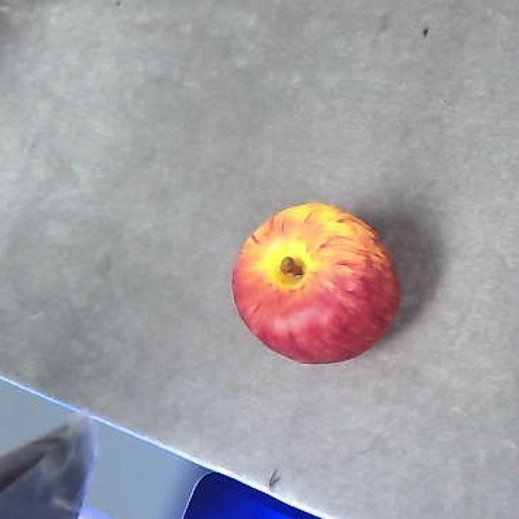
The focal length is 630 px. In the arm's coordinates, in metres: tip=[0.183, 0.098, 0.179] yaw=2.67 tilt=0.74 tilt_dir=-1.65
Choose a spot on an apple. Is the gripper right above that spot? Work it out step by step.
Apple: pixel (313, 282)
Where the gripper would land: (436, 477)
Error right in the image ≈ -0.037 m
Error up in the image ≈ 0.074 m
Image right, in the arm's axes = (cos(yaw), sin(yaw)) = (cos(2.67), sin(2.67)) = (-0.891, 0.454)
Image up, in the arm's axes = (-sin(yaw), cos(yaw)) = (-0.454, -0.891)
Move = error right · image right + error up · image up = -0.037 · (-0.891, 0.454) + 0.074 · (-0.454, -0.891) = (-0.001, -0.083) m
Target = tip + move = (0.183, 0.098) + (-0.001, -0.083) = (0.182, 0.015) m
Distance to move = √((-0.001)² + (-0.083)²) = 0.083 m
Lined up (within 0.02 m)? 0.083 ≥ 0.02, so no
